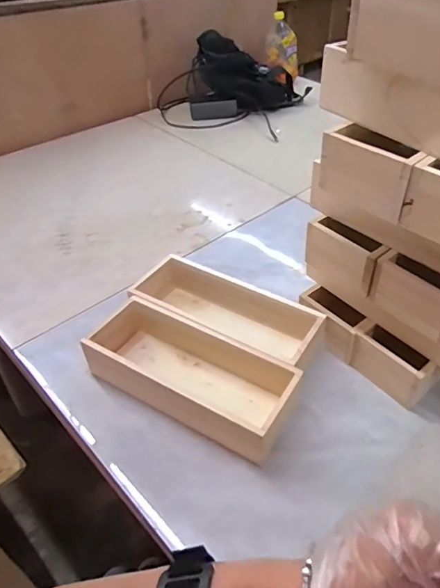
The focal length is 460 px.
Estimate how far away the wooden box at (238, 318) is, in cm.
65.8
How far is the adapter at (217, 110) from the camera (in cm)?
129.2
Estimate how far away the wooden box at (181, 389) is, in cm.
58.6
